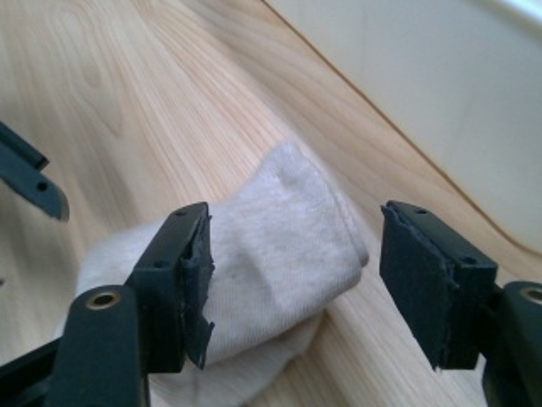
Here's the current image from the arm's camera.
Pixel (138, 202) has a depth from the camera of 16.7 centimeters.
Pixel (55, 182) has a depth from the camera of 18.0 centimeters.
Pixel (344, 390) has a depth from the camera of 11.7 centimeters.
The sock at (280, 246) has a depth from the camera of 10.4 centimeters.
